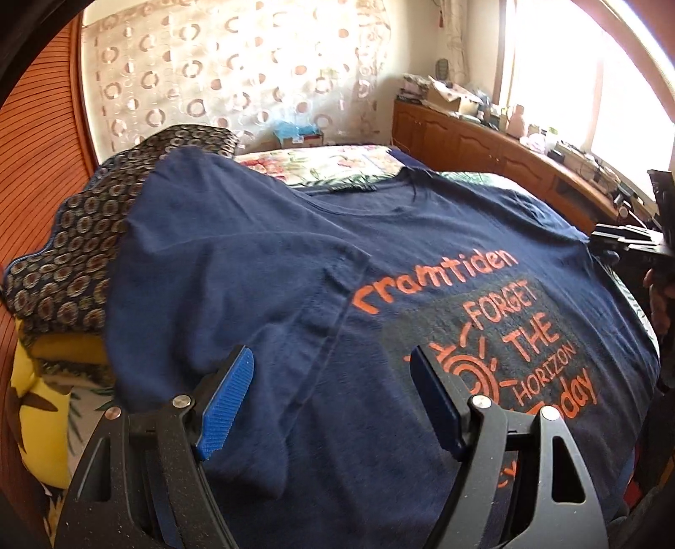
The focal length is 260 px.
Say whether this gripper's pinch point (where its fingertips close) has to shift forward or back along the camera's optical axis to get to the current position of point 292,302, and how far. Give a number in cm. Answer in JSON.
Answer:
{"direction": "forward", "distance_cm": 2.4}

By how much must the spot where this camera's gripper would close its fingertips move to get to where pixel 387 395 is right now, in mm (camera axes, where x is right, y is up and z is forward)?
(30, -24, -2)

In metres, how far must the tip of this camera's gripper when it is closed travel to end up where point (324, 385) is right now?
0.018

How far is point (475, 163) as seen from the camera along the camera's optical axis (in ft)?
4.128

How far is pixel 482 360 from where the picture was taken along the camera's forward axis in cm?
14.4

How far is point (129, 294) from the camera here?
0.337 ft

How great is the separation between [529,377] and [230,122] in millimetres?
1957

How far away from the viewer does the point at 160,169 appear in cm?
13.5

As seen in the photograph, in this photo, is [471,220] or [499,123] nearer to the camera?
[471,220]

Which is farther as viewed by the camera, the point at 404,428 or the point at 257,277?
the point at 257,277

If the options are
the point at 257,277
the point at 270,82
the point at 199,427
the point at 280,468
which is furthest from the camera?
the point at 270,82

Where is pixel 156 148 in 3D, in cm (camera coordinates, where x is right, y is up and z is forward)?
(-20.4, 16.0, 22.4)

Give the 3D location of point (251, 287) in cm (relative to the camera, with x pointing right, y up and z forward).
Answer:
(-4.6, -0.1, 14.5)

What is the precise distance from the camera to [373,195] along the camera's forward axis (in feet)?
0.950

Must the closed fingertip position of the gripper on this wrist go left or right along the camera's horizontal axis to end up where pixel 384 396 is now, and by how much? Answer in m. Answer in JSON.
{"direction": "right", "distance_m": 0.028}

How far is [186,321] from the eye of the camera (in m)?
0.114

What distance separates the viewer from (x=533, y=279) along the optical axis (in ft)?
0.663

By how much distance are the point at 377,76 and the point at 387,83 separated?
0.347ft

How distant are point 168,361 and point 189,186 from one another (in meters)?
0.110

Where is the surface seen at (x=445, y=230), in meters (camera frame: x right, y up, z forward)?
(0.116, 0.056, 0.244)

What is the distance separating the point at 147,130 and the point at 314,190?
6.033 feet

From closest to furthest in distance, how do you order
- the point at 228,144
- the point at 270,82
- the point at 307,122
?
the point at 228,144
the point at 270,82
the point at 307,122

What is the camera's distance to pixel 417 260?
0.208 meters

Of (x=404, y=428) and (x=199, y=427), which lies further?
(x=404, y=428)

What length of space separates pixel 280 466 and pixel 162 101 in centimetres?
200.8

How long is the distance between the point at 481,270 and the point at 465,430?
0.181 m

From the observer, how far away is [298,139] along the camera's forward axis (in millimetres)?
1526
